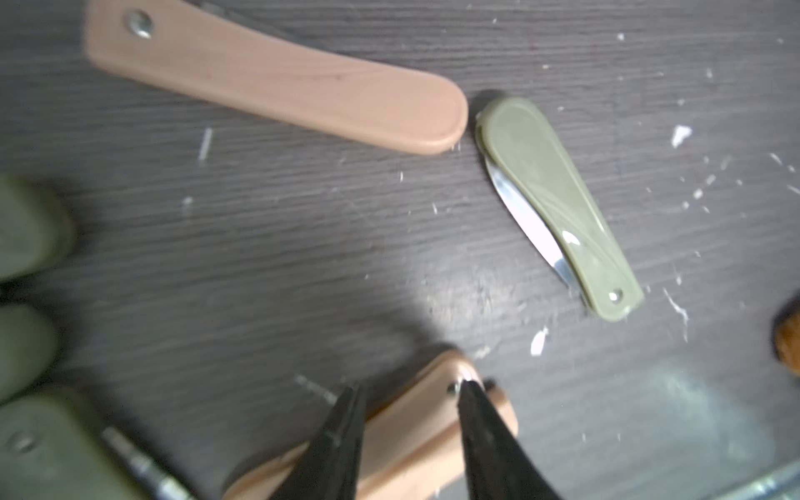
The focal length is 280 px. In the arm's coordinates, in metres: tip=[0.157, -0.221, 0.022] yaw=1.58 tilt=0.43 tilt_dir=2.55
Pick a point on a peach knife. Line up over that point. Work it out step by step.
Peach knife: pixel (403, 437)
Where the gripper would land: (401, 381)
Offset right in the image ≈ -0.001 m
Offset up in the image ≈ -0.016 m
Image right, in the arm's axes = (cos(yaw), sin(yaw)) = (cos(1.58), sin(1.58)) = (-0.009, 1.000)
Image up, in the arm's axes = (-sin(yaw), cos(yaw)) = (-1.000, -0.009)
Move = offset right · image right + offset up · image up = -0.001 · (-0.009, 1.000) + (-0.016) · (-1.000, -0.009) = (0.016, -0.001) m
Goal = tip + move = (0.157, -0.221) + (0.016, -0.001) = (0.173, -0.222) m
Length of the move = √(0.016² + (-0.001)²) = 0.016 m
Already lined up (within 0.02 m)? 0.016 < 0.02, so yes
